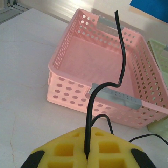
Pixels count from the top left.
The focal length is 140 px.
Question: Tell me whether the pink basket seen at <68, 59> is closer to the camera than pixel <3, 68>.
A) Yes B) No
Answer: B)

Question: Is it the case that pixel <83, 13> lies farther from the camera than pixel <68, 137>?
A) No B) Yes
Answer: B)

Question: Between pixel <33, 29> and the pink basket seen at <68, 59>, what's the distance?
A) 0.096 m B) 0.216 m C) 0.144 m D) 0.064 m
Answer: C)

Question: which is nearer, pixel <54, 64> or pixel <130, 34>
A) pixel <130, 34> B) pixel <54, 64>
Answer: B)

